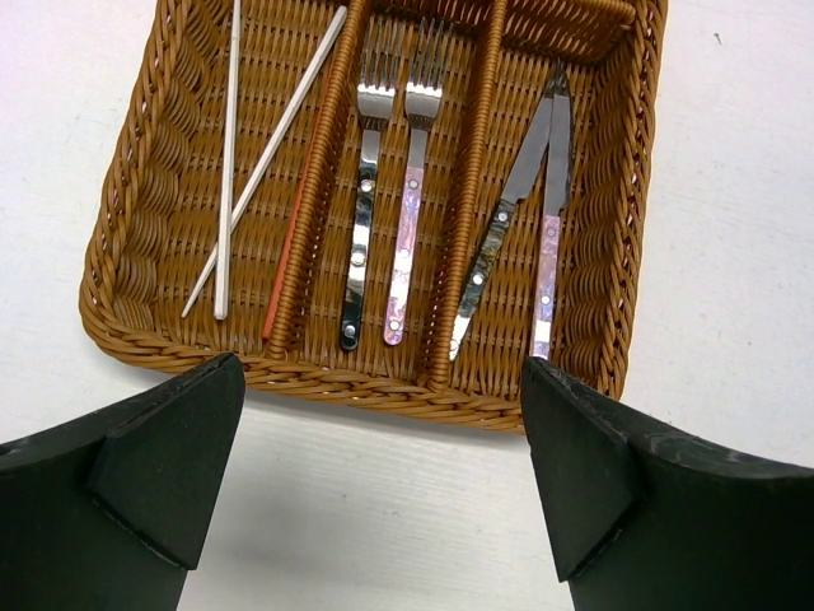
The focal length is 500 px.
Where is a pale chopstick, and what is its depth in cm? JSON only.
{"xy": [314, 63], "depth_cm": 32.6}
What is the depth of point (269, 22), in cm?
33.7
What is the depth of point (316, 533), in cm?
30.6
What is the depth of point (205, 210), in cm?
31.4
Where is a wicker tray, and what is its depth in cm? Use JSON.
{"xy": [157, 225], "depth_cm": 29.4}
